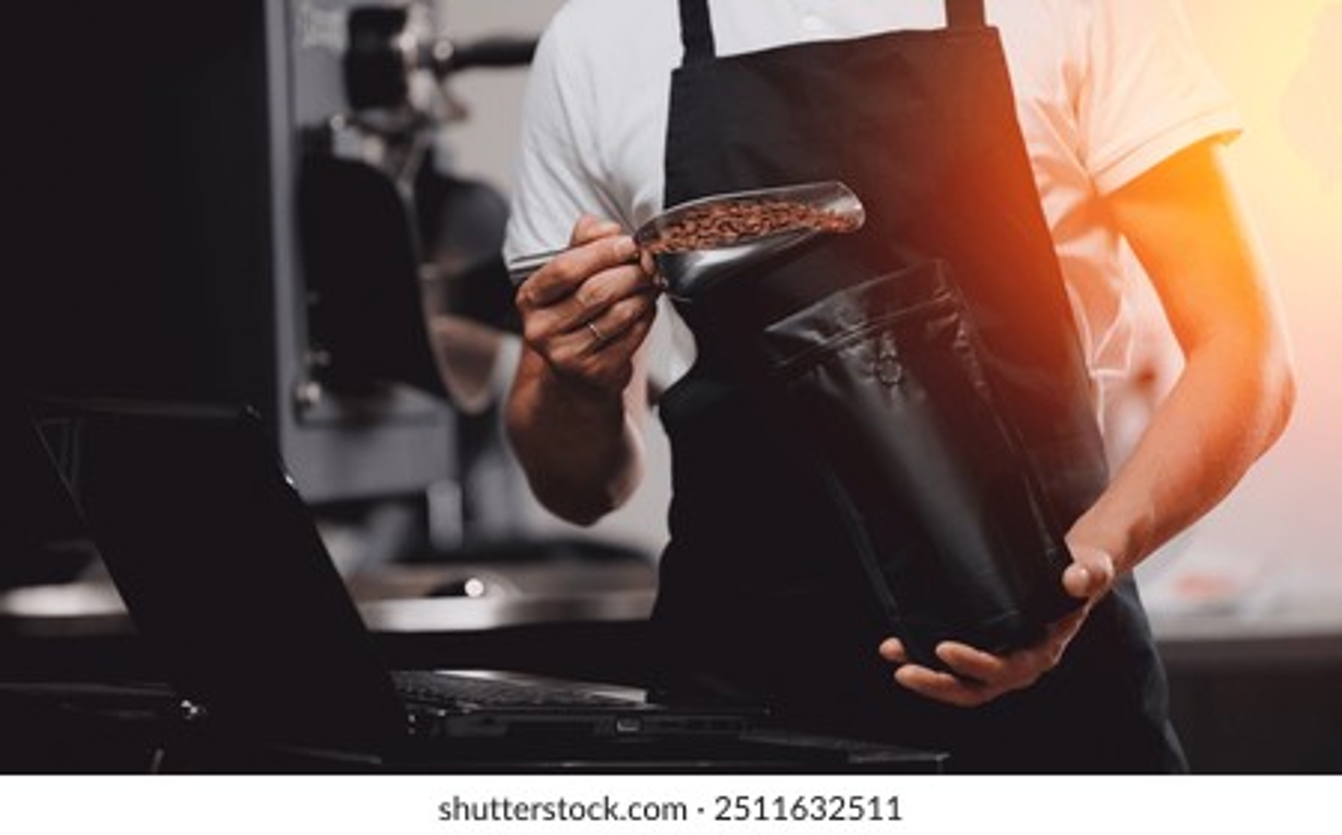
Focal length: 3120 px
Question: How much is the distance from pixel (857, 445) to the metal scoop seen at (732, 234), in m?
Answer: about 0.163 meters

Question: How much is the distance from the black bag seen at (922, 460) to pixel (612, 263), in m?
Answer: about 0.276 meters

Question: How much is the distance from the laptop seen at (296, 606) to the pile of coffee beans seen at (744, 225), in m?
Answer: about 0.392 meters

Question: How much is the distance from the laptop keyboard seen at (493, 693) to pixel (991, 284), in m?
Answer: about 0.484 meters

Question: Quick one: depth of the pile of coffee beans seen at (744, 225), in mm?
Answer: about 2041 millimeters

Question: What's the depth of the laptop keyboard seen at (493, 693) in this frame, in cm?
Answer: about 220.2 centimeters

